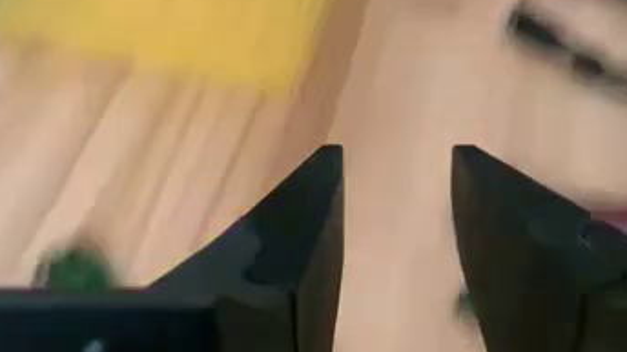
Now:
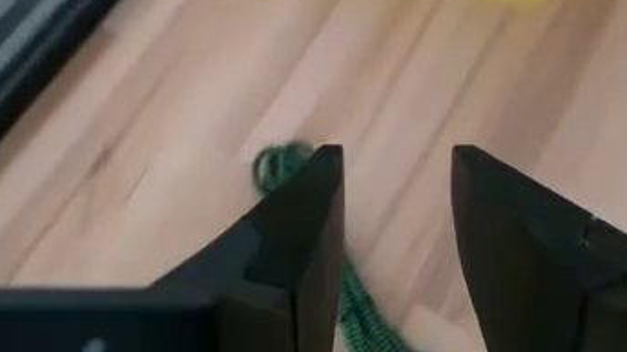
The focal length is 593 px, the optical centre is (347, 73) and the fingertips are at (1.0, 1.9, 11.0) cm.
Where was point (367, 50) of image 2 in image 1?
[140, 143]
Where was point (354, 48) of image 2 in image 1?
[129, 141]
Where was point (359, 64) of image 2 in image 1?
[134, 158]
